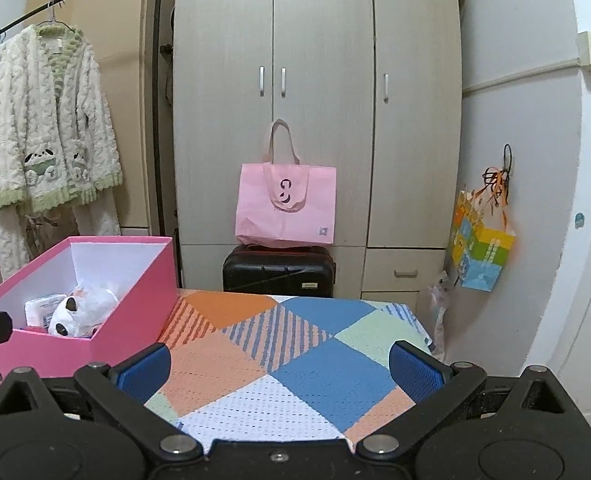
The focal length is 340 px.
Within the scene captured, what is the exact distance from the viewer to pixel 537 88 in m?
0.667

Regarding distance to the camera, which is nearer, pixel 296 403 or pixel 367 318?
pixel 296 403

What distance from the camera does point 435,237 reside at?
50.42 inches

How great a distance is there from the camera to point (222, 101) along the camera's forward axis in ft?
3.597

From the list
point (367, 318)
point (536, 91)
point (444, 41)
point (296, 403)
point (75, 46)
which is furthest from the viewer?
point (444, 41)

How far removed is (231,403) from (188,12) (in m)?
1.228

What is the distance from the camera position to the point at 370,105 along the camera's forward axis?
1116 millimetres

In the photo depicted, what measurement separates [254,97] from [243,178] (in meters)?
0.290

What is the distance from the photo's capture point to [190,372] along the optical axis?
0.380 m

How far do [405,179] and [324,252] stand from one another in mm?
409

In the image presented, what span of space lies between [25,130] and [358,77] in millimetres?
1105

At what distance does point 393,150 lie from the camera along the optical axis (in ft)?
3.833

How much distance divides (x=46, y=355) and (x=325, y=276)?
2.873ft

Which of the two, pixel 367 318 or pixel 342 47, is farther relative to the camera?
pixel 342 47

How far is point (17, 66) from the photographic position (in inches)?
26.49

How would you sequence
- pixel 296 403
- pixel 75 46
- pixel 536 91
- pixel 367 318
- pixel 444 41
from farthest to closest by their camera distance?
pixel 444 41 → pixel 75 46 → pixel 536 91 → pixel 367 318 → pixel 296 403

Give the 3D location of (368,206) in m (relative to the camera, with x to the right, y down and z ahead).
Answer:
(0.269, -0.124, 1.233)

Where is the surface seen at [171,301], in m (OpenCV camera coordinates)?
(-0.195, 0.095, 0.508)

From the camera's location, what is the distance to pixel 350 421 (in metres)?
0.318

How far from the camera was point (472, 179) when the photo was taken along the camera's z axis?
1.112 metres

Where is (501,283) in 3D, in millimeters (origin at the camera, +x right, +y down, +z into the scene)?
(606, 116, 865)

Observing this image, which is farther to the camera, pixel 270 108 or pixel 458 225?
pixel 270 108

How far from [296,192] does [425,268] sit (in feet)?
2.069
